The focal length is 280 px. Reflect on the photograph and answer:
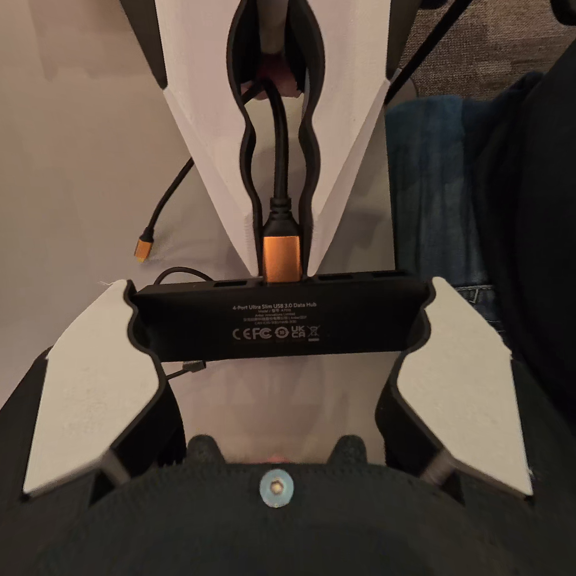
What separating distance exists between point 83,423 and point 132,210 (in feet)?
0.785

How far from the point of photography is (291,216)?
9.8 cm

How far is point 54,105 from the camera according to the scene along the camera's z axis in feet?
0.788

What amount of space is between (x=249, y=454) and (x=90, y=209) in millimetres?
281

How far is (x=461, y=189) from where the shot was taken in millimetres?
304

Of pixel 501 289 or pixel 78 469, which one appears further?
pixel 501 289

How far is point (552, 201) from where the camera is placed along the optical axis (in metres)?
0.218

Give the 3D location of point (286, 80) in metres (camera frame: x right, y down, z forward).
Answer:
(-0.001, -0.094, 0.130)

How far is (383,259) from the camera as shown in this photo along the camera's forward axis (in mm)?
280

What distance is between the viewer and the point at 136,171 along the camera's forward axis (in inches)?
9.91

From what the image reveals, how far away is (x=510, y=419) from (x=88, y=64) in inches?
14.20

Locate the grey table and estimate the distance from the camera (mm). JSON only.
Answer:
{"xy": [32, 137], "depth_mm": 241}

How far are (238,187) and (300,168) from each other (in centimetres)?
19.6

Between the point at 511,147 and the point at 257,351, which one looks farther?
the point at 511,147

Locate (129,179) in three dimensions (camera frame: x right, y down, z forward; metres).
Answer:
(-0.145, -0.098, 0.252)

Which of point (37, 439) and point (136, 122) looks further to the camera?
point (136, 122)

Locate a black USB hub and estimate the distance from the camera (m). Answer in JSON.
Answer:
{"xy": [281, 322], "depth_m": 0.106}

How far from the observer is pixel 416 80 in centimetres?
96.9

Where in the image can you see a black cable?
[279,144]

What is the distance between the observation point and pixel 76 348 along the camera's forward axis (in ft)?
0.260
